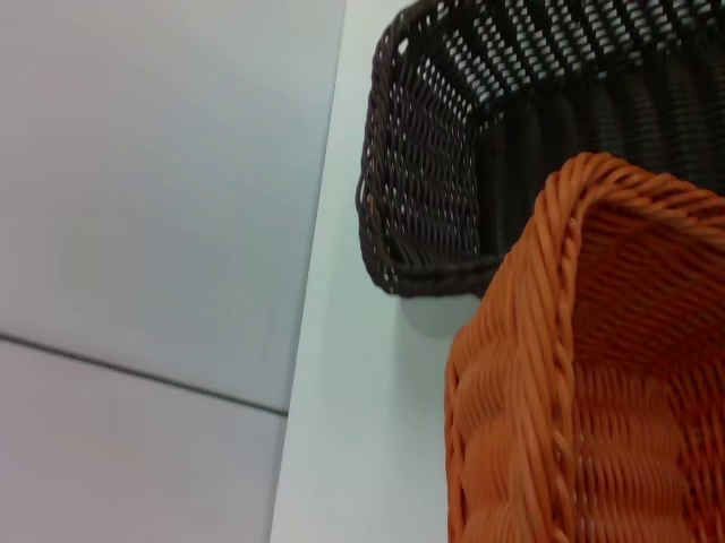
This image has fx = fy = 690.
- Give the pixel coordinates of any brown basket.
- (453, 148)
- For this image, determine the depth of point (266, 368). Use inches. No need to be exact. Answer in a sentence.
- Point (266, 368) sits about 20 in away.
